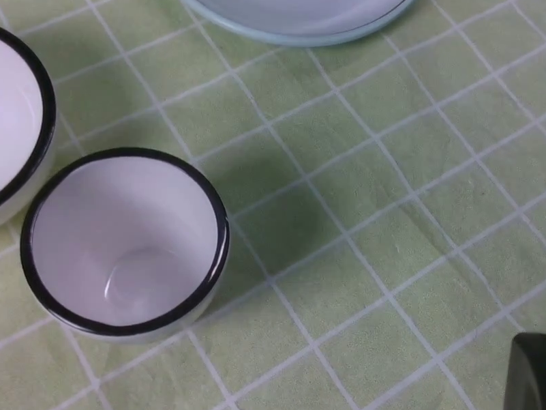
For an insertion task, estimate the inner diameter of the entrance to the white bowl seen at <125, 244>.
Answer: approx. 69mm
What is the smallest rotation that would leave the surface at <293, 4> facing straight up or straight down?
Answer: approx. 3°
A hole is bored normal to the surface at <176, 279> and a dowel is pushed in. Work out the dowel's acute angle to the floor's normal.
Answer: approx. 12°
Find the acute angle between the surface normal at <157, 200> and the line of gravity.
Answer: approx. 82°
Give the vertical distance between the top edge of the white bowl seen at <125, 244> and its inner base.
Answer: approx. 69mm
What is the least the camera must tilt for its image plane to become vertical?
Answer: approx. 66°
